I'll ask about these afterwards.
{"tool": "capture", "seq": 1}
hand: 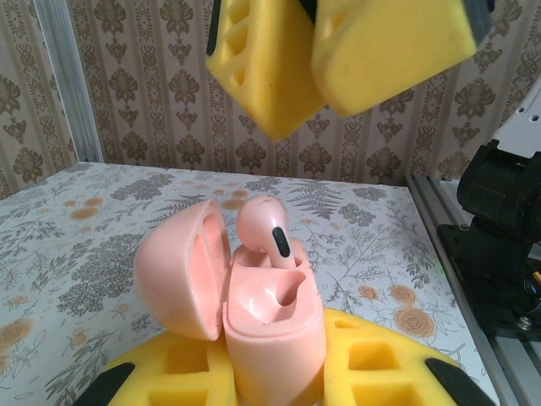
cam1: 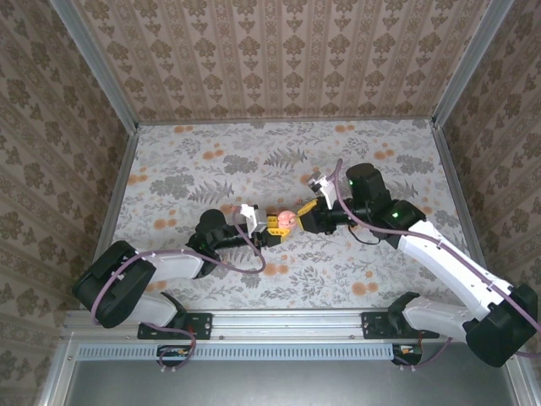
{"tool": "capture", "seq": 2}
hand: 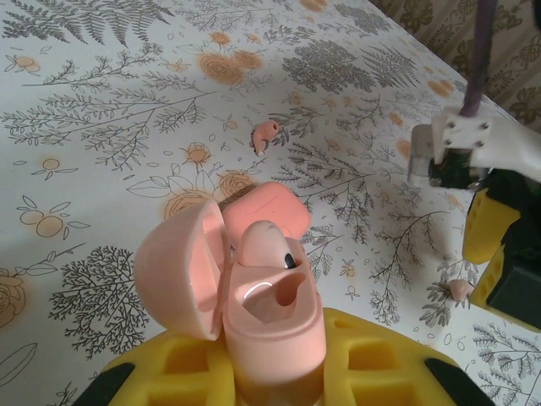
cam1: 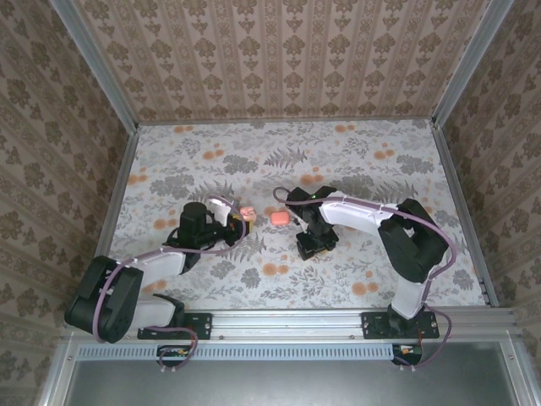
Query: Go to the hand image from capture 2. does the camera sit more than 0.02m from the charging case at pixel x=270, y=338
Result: yep
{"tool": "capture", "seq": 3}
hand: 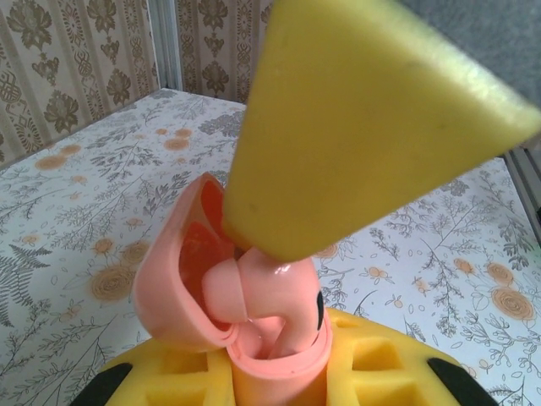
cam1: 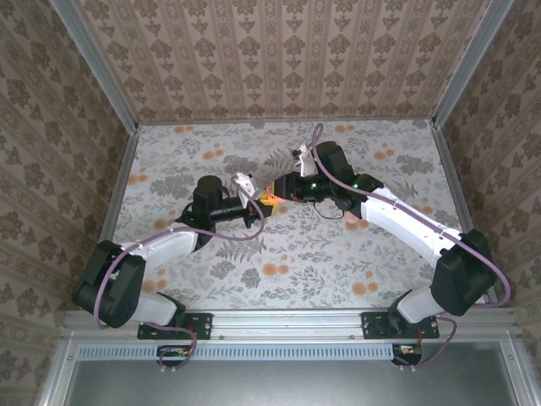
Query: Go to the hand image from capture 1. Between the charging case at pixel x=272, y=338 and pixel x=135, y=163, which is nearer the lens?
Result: the charging case at pixel x=272, y=338
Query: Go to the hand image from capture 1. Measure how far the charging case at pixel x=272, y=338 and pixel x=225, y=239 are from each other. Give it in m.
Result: 0.039m
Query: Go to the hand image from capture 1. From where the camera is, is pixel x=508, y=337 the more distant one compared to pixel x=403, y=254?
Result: nope
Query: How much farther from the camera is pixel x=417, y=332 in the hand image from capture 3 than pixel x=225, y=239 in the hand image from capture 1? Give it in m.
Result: 0.207m
